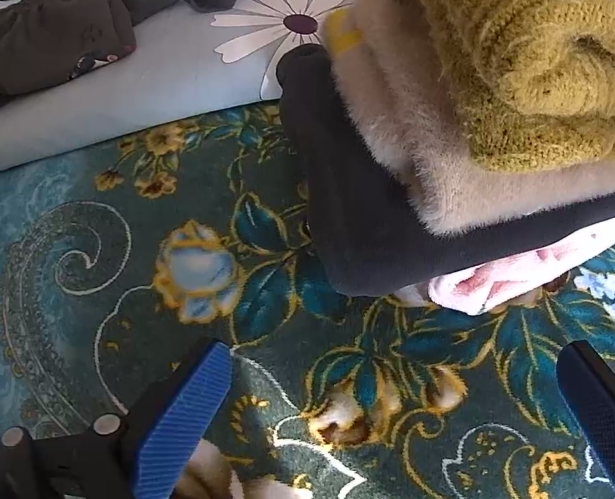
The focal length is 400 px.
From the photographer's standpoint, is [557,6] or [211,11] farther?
[211,11]

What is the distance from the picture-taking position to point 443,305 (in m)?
0.25

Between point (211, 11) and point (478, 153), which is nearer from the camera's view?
point (478, 153)

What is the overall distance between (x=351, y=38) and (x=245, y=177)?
15.3 cm

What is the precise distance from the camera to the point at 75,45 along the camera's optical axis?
34.1 cm

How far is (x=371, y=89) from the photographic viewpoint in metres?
0.20

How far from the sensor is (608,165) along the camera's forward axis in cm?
15.9

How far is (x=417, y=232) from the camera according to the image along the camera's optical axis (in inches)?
8.18

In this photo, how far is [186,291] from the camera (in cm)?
28.1

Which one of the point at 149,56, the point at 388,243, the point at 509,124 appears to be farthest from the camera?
the point at 149,56

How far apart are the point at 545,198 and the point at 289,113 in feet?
0.63

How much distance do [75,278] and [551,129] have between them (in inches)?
13.28

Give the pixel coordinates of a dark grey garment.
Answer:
(18, 50)

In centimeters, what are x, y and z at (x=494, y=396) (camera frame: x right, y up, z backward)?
(12.0, -10.2, -22.8)

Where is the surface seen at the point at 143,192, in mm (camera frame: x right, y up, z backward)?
(-148, 47, -327)

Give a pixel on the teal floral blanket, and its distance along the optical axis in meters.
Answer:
(63,261), 0.295 meters

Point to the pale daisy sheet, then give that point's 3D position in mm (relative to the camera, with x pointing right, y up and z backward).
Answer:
(179, 75), at (-135, 166, -349)

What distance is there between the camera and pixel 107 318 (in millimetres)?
270

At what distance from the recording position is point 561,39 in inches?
3.20

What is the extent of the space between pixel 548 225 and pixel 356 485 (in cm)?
19.9
